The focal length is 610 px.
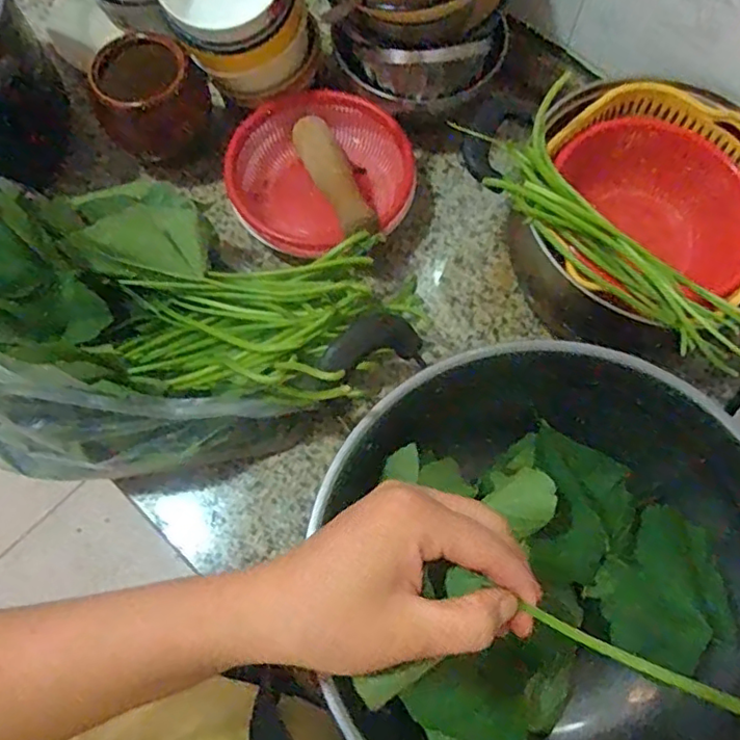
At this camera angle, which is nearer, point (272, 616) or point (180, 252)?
point (272, 616)

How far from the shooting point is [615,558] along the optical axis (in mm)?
468

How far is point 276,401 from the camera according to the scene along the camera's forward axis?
1.611 feet

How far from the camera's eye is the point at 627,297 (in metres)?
0.47

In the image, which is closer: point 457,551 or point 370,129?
point 457,551

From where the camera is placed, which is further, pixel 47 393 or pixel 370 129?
pixel 370 129

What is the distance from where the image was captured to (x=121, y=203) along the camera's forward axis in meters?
0.52

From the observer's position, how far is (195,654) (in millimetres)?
244

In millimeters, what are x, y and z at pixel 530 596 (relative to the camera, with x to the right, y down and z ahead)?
(67, 95, 252)

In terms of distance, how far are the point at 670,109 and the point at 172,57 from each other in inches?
18.08

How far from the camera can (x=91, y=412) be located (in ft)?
1.51

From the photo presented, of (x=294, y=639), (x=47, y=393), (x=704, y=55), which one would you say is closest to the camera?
(x=294, y=639)

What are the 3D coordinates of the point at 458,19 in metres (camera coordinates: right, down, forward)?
(0.078, -0.303, 0.542)

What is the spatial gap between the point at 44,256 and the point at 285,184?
0.834 feet

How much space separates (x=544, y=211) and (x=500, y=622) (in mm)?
337

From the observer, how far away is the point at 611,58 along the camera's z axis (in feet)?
2.00

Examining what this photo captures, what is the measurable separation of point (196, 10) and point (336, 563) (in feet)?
1.80

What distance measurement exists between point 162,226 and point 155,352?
104mm

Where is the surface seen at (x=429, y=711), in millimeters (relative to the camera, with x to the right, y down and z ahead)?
(43, 244, 430)

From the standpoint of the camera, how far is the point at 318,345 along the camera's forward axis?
0.47m

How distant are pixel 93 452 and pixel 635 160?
522 mm

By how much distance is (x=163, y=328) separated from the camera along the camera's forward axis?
0.52 metres

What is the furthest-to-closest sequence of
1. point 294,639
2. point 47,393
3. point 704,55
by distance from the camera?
point 704,55 → point 47,393 → point 294,639
